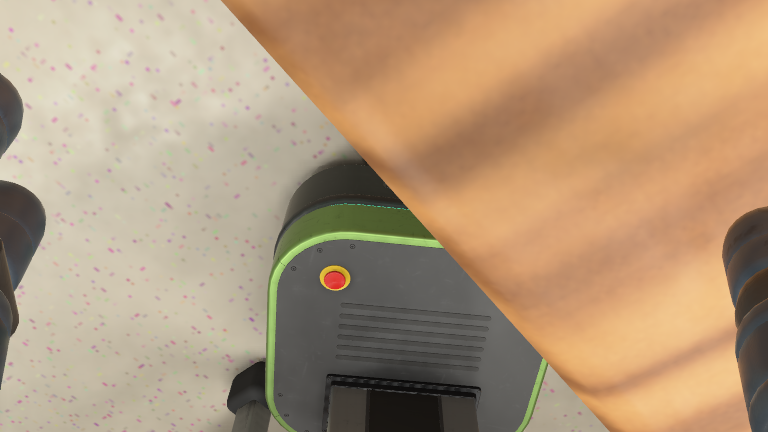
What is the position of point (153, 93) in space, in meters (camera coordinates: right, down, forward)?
(-0.400, -0.212, 1.152)

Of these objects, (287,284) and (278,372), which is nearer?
(287,284)

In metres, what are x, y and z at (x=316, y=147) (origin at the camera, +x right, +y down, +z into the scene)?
(-0.122, -0.124, 1.201)

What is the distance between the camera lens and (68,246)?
4.322 feet

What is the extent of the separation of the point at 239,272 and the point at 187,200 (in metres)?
0.185

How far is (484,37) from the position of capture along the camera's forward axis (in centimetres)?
16.5

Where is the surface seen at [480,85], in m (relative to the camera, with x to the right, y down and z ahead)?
(0.025, -0.034, 0.171)

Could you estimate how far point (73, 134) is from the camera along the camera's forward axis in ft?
3.916

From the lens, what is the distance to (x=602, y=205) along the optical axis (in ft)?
0.618

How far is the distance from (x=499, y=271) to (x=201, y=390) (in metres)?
1.439

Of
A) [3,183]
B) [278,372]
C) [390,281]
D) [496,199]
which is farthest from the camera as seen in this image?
[278,372]

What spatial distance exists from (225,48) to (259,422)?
0.744 m

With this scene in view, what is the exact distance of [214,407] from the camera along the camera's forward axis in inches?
60.70

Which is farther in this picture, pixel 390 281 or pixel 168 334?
pixel 168 334

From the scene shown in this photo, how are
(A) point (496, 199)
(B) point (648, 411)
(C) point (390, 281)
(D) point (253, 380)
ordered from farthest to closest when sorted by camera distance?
1. (D) point (253, 380)
2. (C) point (390, 281)
3. (B) point (648, 411)
4. (A) point (496, 199)

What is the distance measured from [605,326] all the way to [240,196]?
3.610 feet

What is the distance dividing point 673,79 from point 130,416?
162.4cm

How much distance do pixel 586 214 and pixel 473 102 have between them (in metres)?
0.048

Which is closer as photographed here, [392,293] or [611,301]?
[611,301]

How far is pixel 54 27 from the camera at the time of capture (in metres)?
1.096

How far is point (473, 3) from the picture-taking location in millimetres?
160

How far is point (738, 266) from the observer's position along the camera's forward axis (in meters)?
0.118

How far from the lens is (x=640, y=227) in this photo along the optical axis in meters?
0.192
